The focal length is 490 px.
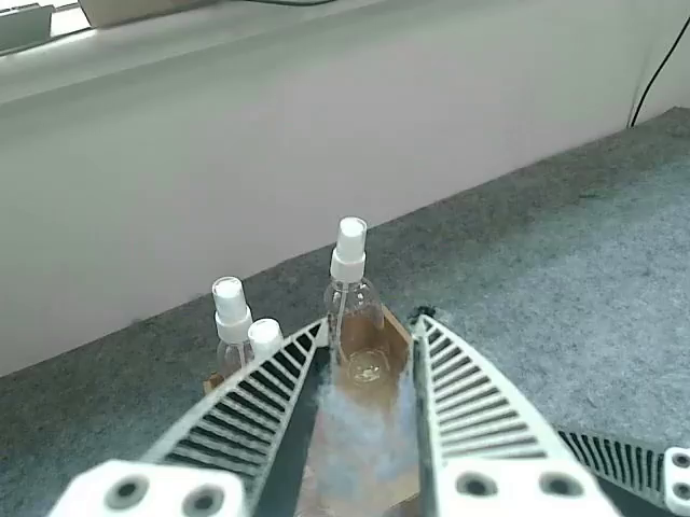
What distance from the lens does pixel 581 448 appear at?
17.6cm

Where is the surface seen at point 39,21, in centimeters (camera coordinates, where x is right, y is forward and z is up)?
(-21.2, 33.7, 16.5)

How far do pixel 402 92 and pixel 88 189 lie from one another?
311 mm

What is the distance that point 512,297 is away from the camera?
445 mm

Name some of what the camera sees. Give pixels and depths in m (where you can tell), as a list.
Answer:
- pale wall (271, 141): 0.469 m
- box floor (367, 432)

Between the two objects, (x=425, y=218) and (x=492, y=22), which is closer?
(x=492, y=22)

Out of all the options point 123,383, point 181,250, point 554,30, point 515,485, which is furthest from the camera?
point 554,30

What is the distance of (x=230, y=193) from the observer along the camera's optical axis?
47.8cm

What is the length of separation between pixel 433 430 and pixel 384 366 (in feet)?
1.044

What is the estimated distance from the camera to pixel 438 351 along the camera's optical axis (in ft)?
0.377

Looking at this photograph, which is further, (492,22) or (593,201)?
(593,201)

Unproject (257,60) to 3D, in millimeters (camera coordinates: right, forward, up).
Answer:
(-76, 426, 172)

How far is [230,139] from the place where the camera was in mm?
452

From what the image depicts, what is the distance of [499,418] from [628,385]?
1.066 ft

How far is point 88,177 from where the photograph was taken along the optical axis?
417 mm

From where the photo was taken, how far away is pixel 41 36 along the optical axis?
344 millimetres

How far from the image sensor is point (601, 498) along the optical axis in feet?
0.234

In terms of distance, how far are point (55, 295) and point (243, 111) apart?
245 mm
